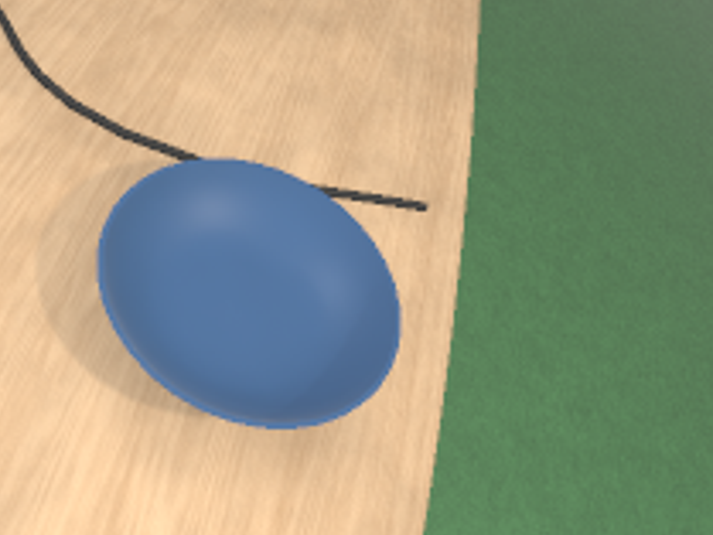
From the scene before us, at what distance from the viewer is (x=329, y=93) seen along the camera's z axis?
52.5 centimetres

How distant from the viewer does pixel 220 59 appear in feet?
1.633

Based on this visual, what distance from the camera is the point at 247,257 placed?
406 mm

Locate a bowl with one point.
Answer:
[247,294]

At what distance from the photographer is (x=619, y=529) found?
135.6 centimetres

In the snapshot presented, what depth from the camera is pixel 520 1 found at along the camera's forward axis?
2444mm
